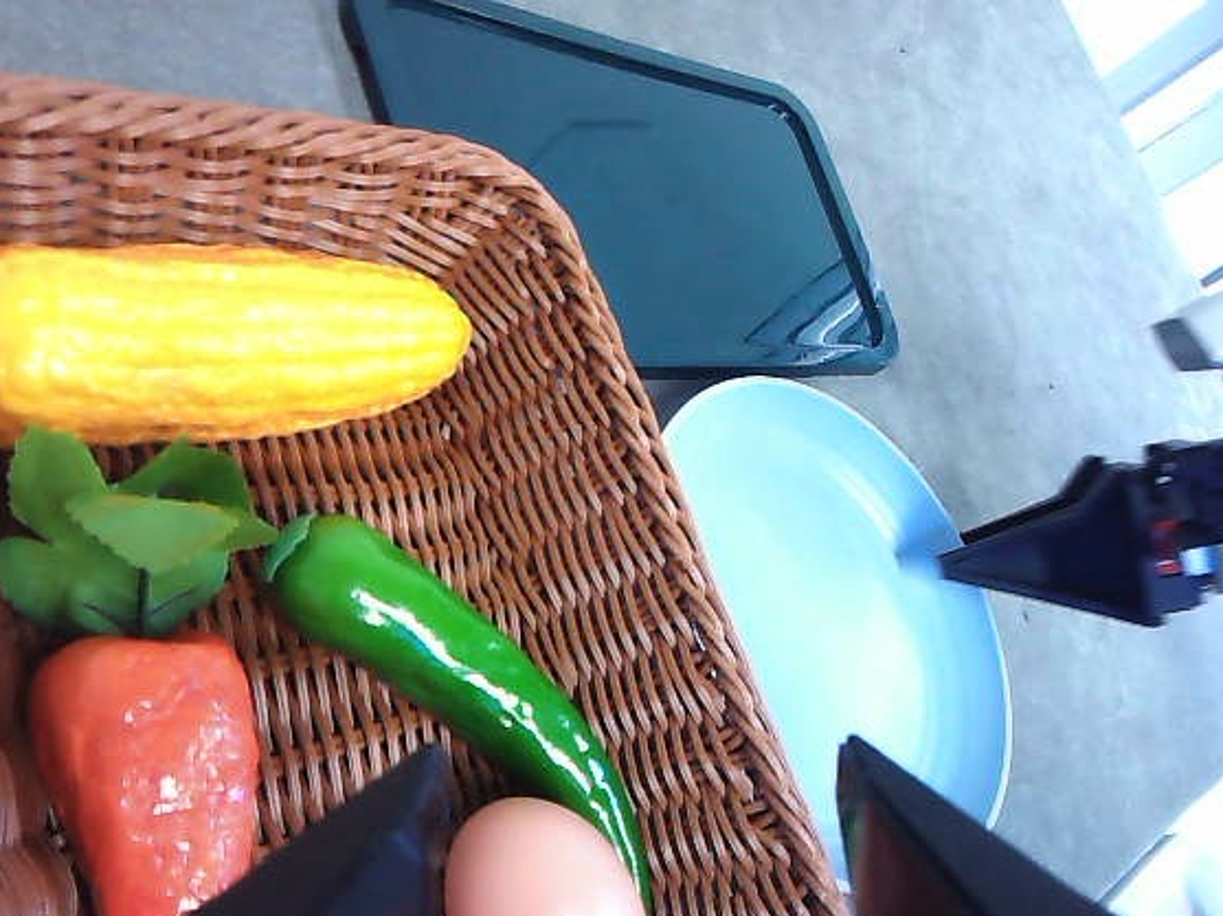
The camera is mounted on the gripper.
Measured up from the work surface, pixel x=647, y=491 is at 61 millimeters.
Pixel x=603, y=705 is 28 millimeters above the work surface.
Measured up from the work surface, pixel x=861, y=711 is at 0 millimeters.
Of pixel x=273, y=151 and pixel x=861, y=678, pixel x=273, y=151 is higher.
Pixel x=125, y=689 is 51 millimeters above the work surface.
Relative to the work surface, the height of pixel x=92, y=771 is 46 millimeters.
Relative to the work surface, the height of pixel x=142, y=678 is 51 millimeters.
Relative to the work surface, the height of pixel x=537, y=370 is 43 millimeters.
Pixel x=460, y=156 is 65 millimeters above the work surface.
